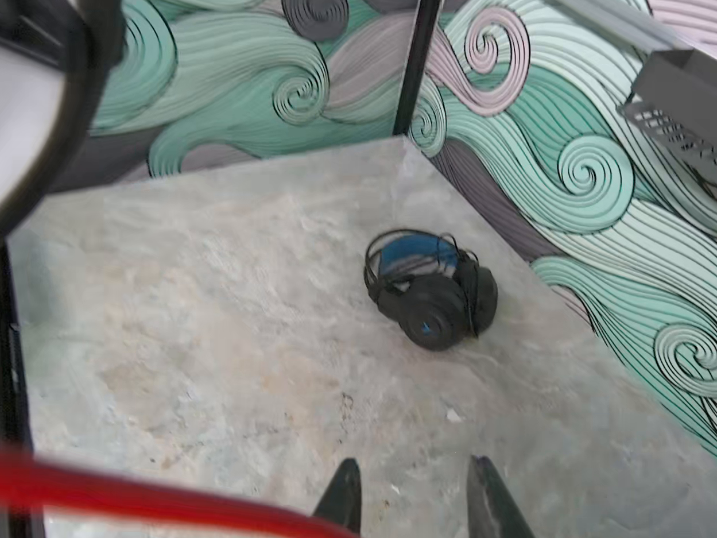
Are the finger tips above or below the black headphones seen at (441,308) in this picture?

In the picture, the finger tips are below the black headphones seen at (441,308).

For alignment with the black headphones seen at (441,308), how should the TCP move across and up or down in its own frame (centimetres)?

Shift 4.2 cm to the right and 19.5 cm down.

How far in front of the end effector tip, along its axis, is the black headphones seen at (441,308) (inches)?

Still 14.1 in.

